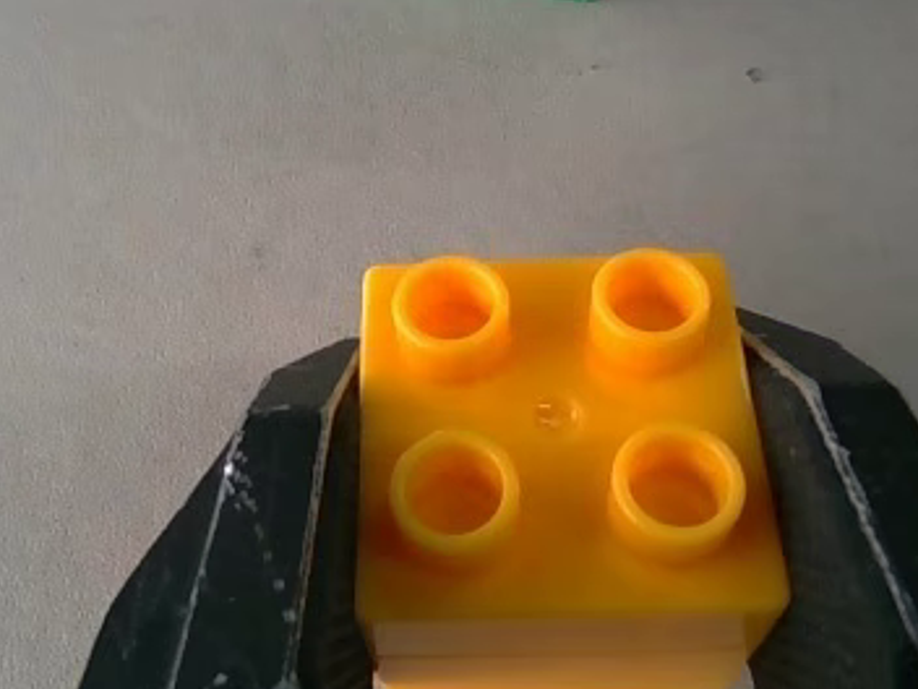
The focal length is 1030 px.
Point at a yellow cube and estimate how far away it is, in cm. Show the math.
Pixel: (562, 489)
Endpoints: (364, 494), (768, 485)
Size in pixels = √((768 − 364)² + (494 − 485)²) = 404 px
Physical size ≈ 3.1 cm
Distance from the camera = focal length × physical size ÷ size in pixels = 1030 × 3.1 ÷ 404 = 7.9 cm
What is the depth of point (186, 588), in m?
0.065
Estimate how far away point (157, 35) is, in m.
0.147
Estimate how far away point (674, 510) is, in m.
0.080
